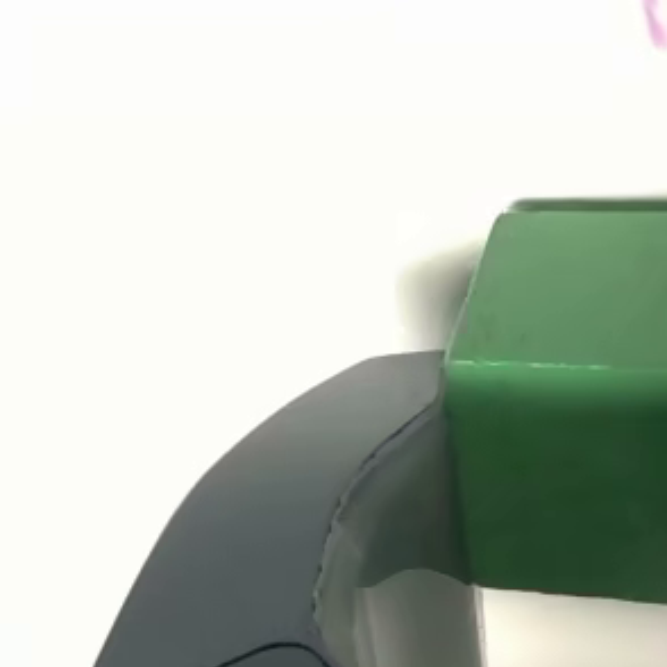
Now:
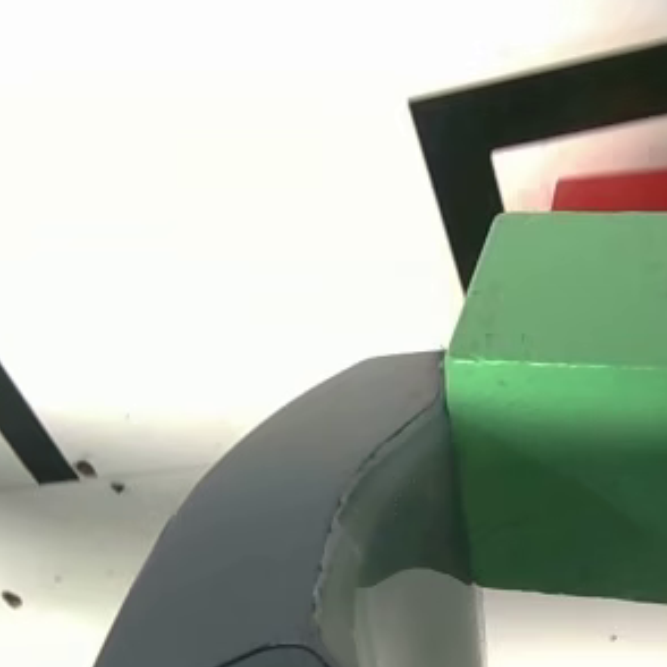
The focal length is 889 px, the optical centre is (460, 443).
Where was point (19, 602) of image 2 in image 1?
out of view
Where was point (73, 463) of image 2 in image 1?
out of view
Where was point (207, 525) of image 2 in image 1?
on the gripper
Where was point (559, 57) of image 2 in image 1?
out of view
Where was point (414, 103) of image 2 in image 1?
out of view
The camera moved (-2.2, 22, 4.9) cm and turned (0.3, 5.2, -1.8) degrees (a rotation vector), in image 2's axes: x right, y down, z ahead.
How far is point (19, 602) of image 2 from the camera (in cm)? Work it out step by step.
In image 1: out of view, so can't triangulate
Depth by eye ~ 39.7 cm
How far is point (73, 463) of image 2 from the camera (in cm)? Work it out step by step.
In image 1: out of view, so can't triangulate
Depth by eye ~ 33.5 cm
